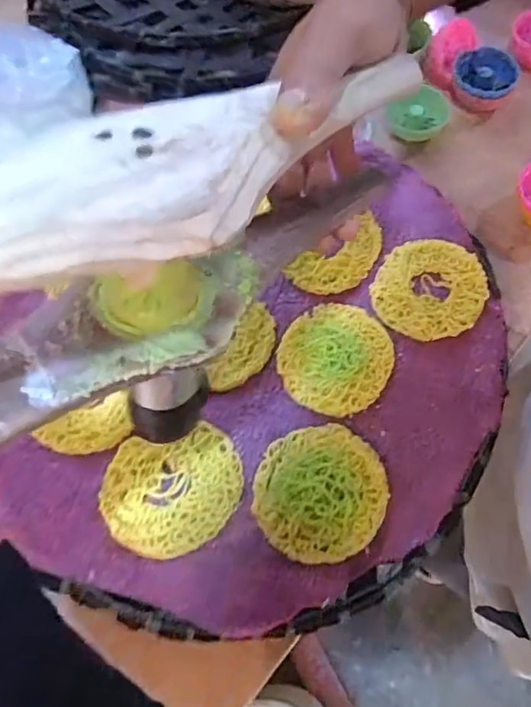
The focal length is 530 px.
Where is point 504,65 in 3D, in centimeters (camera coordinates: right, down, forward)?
(23.1, -28.1, 44.9)

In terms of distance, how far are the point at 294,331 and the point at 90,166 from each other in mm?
235

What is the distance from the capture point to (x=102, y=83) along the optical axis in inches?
20.69

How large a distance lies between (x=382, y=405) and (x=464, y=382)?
57 millimetres

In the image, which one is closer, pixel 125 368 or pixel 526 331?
pixel 125 368

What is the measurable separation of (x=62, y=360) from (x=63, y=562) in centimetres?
18.6

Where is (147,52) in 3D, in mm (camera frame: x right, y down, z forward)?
(-114, -303, 519)

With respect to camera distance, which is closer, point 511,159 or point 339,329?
point 339,329

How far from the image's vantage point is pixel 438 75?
0.479 metres

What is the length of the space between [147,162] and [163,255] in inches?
1.16

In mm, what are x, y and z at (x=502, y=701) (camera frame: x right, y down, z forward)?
(479, 677, 1093)

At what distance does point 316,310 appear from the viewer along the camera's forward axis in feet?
1.264

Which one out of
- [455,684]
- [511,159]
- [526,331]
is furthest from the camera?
[455,684]

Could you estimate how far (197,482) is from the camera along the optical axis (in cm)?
35.6

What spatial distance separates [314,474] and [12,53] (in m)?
0.434

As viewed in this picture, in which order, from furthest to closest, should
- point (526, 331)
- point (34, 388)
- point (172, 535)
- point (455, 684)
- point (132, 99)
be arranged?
1. point (455, 684)
2. point (132, 99)
3. point (526, 331)
4. point (172, 535)
5. point (34, 388)

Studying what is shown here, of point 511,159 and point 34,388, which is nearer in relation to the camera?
point 34,388

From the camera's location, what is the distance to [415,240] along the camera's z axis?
0.386 meters

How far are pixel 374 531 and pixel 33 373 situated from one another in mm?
212

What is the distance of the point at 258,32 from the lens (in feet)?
1.686

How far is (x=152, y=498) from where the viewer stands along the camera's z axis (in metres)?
0.358

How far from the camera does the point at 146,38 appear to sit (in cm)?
52.4

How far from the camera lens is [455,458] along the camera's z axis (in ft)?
1.093
